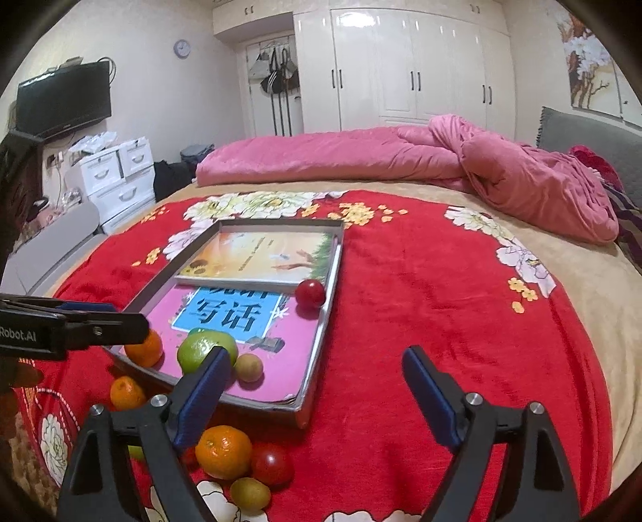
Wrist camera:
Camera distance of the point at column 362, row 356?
20.2 centimetres.
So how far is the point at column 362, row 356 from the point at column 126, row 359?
21.4 centimetres.
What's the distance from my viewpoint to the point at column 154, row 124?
146.7 centimetres.
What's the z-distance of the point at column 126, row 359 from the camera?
16.3 centimetres.
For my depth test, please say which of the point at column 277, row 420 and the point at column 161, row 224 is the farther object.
The point at column 161, row 224.
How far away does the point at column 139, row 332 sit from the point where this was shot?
11.8 centimetres.
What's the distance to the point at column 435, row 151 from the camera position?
62.9 centimetres.
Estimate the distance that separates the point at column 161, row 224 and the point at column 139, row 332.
48.3 centimetres.
